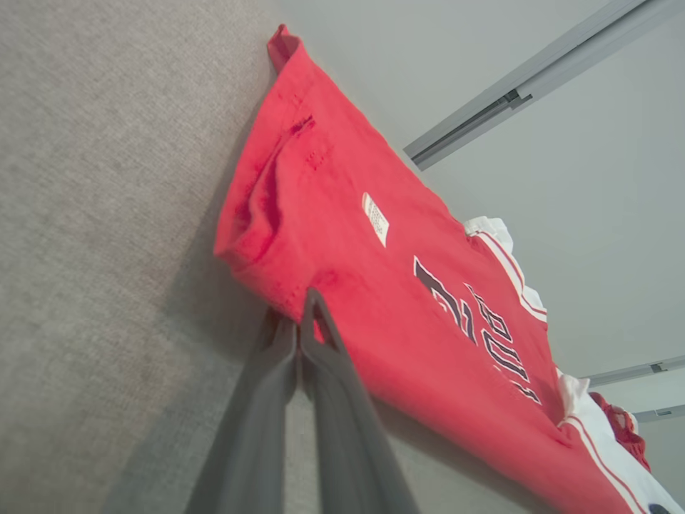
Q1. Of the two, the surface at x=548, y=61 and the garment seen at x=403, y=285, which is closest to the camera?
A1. The garment seen at x=403, y=285

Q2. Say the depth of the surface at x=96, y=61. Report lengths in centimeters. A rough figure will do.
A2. Roughly 12 cm

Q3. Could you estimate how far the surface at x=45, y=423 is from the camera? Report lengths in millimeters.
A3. Roughly 70 mm

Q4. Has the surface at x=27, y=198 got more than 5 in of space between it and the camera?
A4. No

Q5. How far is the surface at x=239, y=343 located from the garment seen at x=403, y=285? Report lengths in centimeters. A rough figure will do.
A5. Roughly 10 cm

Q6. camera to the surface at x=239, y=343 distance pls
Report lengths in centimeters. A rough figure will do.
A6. Roughly 12 cm

